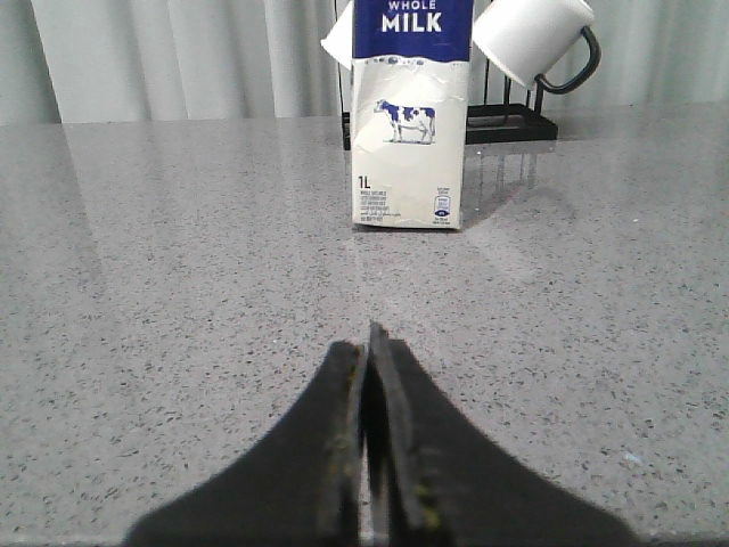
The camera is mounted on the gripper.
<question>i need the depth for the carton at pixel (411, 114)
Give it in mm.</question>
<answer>about 346 millimeters</answer>
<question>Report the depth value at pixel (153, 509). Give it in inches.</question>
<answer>about 7.3 inches</answer>
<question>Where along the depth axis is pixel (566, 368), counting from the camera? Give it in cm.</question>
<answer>about 24.3 centimeters</answer>
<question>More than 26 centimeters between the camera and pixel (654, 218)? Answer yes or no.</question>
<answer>yes</answer>
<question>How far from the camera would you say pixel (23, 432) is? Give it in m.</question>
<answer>about 0.221 meters</answer>
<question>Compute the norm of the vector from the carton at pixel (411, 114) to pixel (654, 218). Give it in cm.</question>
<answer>about 18.8 centimeters</answer>
